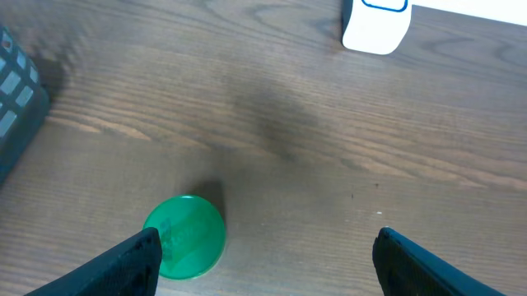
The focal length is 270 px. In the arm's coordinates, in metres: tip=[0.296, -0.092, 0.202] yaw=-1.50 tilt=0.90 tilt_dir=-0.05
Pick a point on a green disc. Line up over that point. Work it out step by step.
Green disc: pixel (185, 218)
Where the gripper would land: (235, 261)
Offset right in the image ≈ -0.044 m
Offset up in the image ≈ 0.029 m
Image right, in the arm's axes = (cos(yaw), sin(yaw)) = (cos(-1.50), sin(-1.50)) = (0.071, -0.997)
Image up, in the arm's axes = (-sin(yaw), cos(yaw)) = (0.997, 0.071)
Move = offset right × image right + offset up × image up = -0.044 × (0.071, -0.997) + 0.029 × (0.997, 0.071) = (0.026, 0.046) m
Target = tip + move = (0.296, -0.092) + (0.026, 0.046) = (0.322, -0.046) m
Length of the move = √(0.026² + 0.046²) = 0.053 m
Lined up to begin with (within 0.02 m)? 0.053 ≥ 0.02, so no
